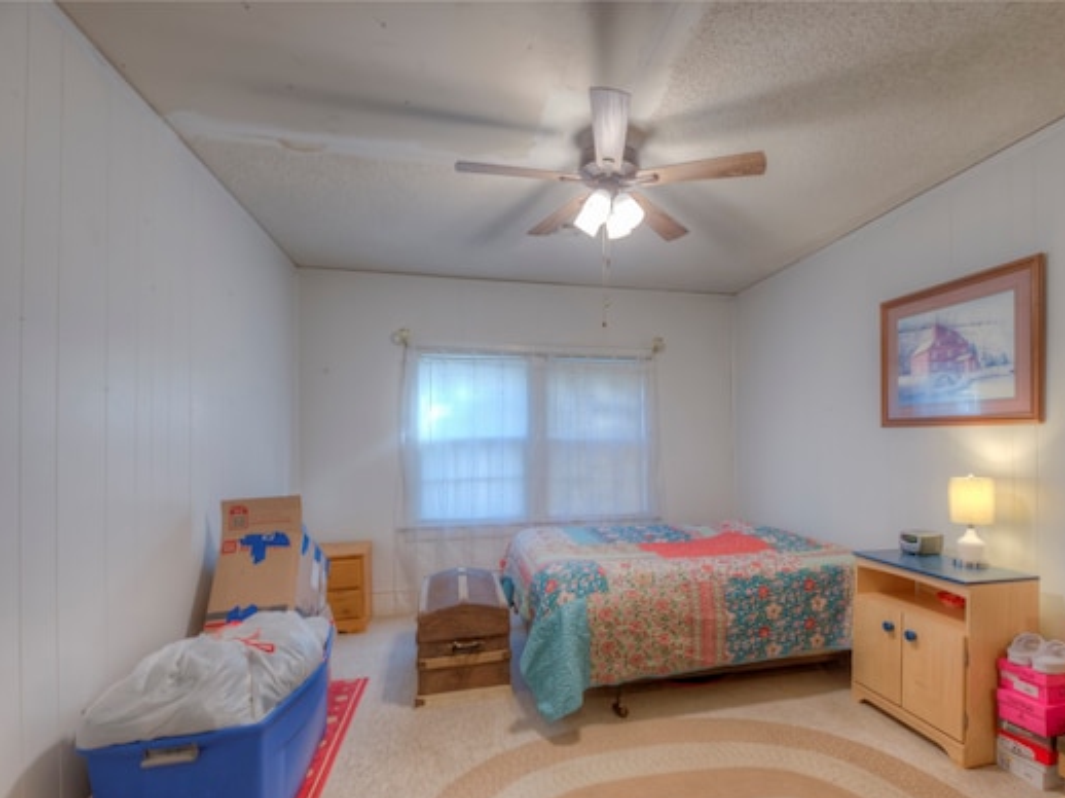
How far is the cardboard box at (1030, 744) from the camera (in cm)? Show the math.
Opposite edges: (997, 735), (1056, 758)
Physical size ≈ 23.9 cm
Apparent size = √((1056 - 997)² + (758 - 735)²) = 63 px
Focal length ≈ 510 px
Depth = focal length · physical size / apparent size = 510 · 23.9 / 63 = 193.5 cm
